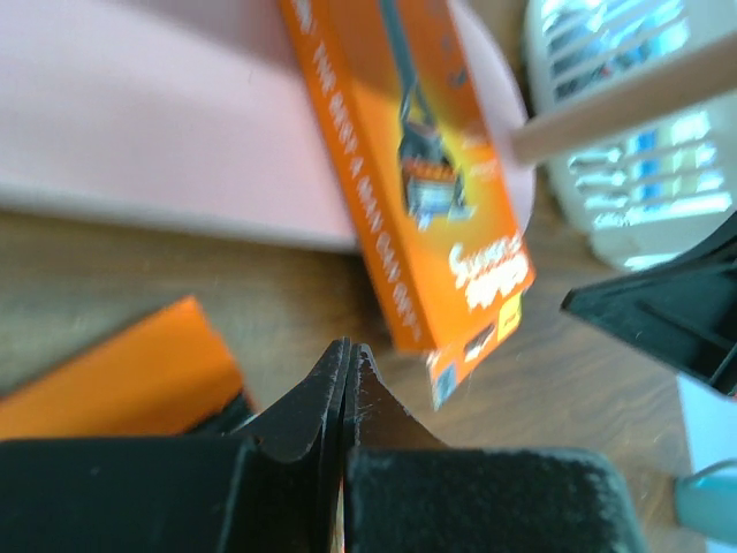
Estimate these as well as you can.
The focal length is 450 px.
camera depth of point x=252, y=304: 18.9 centimetres
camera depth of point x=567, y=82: 37.7 centimetres
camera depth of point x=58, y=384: 12.0 centimetres
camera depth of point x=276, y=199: 17.0 centimetres
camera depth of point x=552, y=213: 42.1 centimetres
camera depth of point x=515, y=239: 24.7 centimetres
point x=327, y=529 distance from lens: 7.1 centimetres
